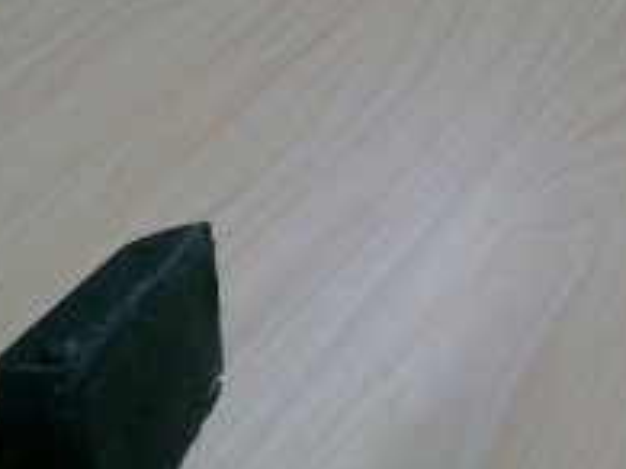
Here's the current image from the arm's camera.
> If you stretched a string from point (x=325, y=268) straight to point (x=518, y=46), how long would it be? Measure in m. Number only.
0.162
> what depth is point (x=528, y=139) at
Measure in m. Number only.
0.309
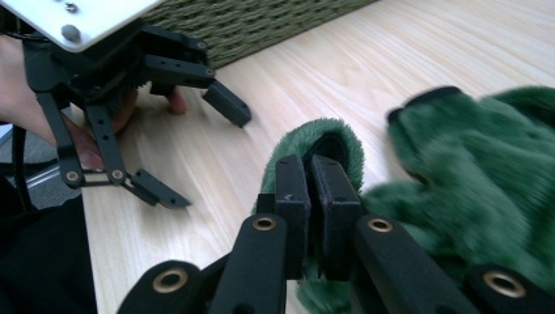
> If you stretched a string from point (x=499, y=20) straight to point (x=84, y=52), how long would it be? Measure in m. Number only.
0.350
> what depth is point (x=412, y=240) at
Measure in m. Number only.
0.062
